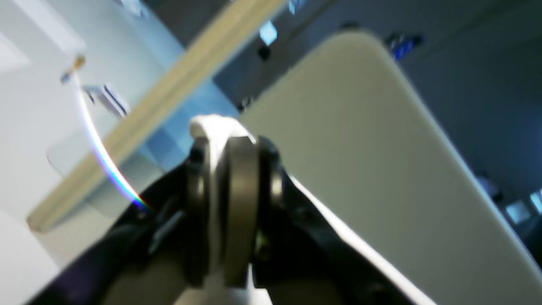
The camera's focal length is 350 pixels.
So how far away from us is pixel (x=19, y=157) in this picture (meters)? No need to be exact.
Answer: 0.45
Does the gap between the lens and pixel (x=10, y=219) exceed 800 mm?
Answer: No.
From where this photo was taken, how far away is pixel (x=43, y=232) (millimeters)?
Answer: 402
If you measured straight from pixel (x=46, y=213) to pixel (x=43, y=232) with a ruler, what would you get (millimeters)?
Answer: 27
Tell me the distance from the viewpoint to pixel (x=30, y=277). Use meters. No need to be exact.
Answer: 0.36
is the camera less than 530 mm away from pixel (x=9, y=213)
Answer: Yes.
